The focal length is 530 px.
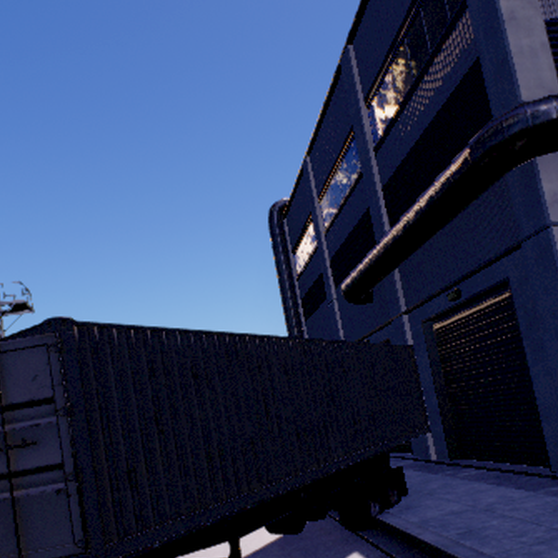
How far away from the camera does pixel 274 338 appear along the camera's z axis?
336 inches

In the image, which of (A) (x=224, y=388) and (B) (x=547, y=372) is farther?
(B) (x=547, y=372)

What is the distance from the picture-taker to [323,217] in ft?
90.0

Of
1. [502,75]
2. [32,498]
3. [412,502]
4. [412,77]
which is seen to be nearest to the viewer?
[32,498]

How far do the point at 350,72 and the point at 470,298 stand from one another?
10504 mm

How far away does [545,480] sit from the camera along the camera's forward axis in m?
10.8

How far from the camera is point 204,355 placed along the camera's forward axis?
6953 millimetres

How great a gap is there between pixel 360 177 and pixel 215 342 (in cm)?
1535

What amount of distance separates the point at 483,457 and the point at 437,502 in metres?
5.45

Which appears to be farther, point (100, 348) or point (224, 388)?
point (224, 388)

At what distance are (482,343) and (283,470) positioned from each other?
8561 mm

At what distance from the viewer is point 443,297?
15.5 metres

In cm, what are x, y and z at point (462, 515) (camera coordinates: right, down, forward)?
(313, 405, 847)

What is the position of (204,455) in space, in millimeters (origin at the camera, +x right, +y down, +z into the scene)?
(-929, 2211, 6382)

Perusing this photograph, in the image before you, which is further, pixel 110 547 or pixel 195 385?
pixel 195 385

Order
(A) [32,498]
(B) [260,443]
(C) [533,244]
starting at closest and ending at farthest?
(A) [32,498]
(B) [260,443]
(C) [533,244]

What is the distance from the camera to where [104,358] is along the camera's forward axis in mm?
5623

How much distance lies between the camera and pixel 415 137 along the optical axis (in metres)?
16.4

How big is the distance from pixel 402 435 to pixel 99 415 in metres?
8.58

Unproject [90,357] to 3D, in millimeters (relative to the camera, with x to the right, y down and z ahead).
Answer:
(-1923, 833, 5466)

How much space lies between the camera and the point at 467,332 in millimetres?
14944

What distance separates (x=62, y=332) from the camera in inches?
206

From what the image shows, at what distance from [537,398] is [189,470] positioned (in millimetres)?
8753
